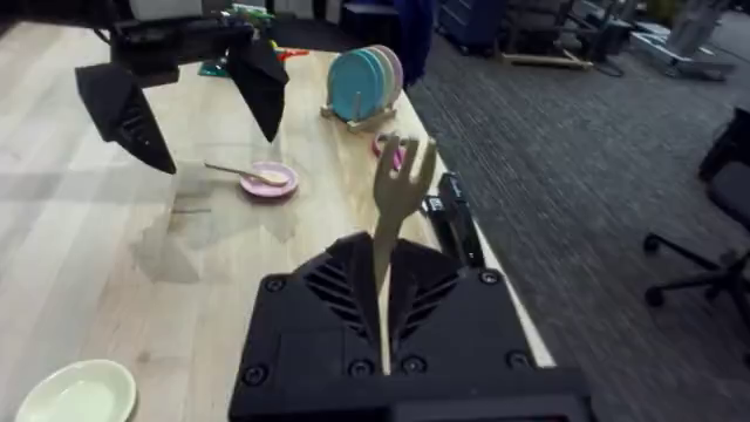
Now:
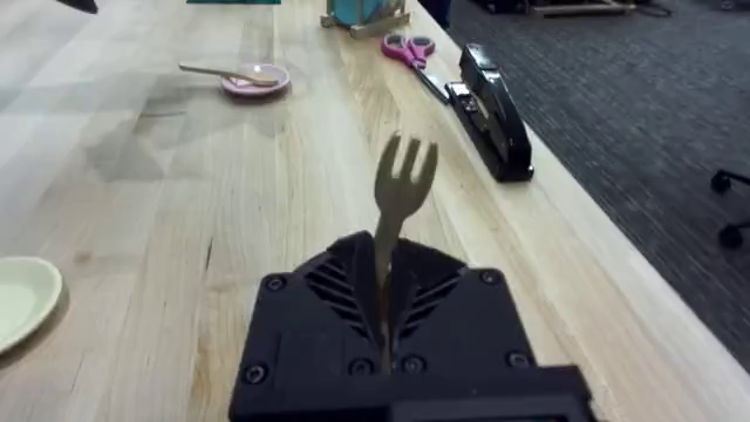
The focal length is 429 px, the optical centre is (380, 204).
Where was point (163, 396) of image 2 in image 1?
out of view
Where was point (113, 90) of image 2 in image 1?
[144, 179]
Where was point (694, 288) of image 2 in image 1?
[620, 341]
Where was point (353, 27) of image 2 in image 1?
[349, 123]
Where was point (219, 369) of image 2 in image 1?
out of view
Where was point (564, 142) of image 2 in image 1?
[520, 192]
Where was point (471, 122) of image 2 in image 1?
[444, 238]
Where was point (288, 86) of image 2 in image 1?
[296, 188]
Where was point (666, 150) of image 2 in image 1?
[607, 208]
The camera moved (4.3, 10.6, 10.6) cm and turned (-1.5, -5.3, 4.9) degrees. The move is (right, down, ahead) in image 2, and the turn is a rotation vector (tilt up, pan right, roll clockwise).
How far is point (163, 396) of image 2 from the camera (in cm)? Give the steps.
Same point in image 1: out of view, so can't triangulate
Depth by eye ≈ 22.7 cm
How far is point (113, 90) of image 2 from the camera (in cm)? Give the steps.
Same point in image 1: (144, 179)
Lens distortion: small
With the camera's turn undone = (144, 179) rotated by (1.5, 5.3, -4.9) degrees = (191, 187)
Shift in y = 187 − 90 = 97 px
Pixels from centre = 187 − 204 = -17 px
Depth = (focal length × move down − pixels from centre × move ahead) ÷ shift = (429 × 10.6 − (-17) × 10.6) ÷ 97 = (4547.4 − (-180.2)) ÷ 97 = 4727.6 ÷ 97 = 48.7 cm
